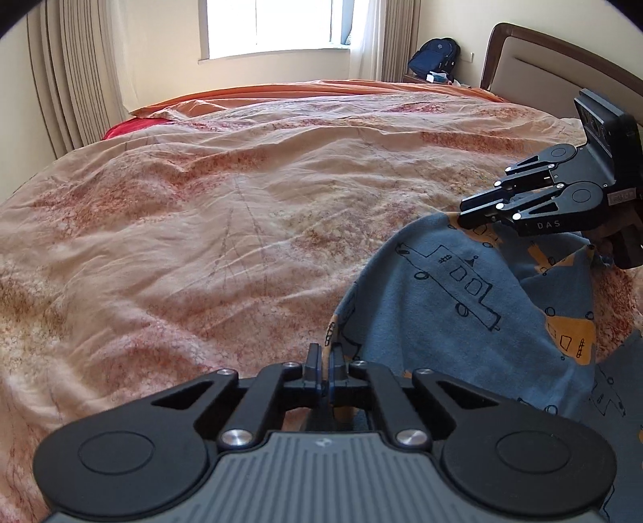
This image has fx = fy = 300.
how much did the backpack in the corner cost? can't tell from the photo
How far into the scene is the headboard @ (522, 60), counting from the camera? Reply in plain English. The headboard @ (522, 60) sits 109.3 cm from the camera.
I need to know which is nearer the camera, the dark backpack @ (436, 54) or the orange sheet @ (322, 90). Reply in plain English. Between the dark backpack @ (436, 54) and the orange sheet @ (322, 90), the lens is nearest to the orange sheet.
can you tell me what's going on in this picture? two black grippers are at a bed with a patterned cover, holding a blue piece of fabric printed with little vehicles, in a bright bedroom.
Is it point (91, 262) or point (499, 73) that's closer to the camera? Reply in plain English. In this photo, of point (91, 262) and point (499, 73), the one closer to the camera is point (91, 262).
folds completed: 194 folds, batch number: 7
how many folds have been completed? 194 folds
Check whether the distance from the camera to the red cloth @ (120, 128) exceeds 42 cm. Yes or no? yes
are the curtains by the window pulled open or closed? pulled open
